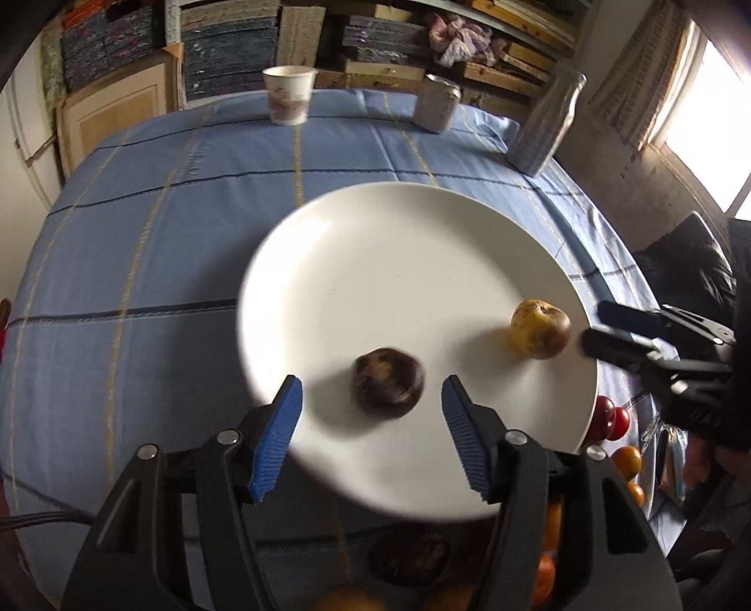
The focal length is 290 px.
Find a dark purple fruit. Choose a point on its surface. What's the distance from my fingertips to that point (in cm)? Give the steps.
Where the fingertips would meet: pixel (370, 385), depth ≈ 13.1 cm
Dark purple fruit: pixel (387, 378), depth ≈ 14.6 cm
Forward = object depth - fingertip depth = 14.6 - 13.1 = 1.5 cm
Right of the fingertips ≈ 0.9 cm
Down from the fingertips ≈ 0.1 cm
Distance = √(forward² + right² + down²) = √(1.5² + 0.9² + 0.1²) = 1.8 cm
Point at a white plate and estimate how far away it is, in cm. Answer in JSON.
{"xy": [421, 270], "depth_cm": 22.3}
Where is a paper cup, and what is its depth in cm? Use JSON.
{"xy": [287, 83], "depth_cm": 27.9}
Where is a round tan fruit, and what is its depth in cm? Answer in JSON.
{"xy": [540, 327], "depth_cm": 16.3}
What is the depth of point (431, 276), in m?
0.22
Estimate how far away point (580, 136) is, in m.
1.06
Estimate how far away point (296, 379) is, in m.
0.11
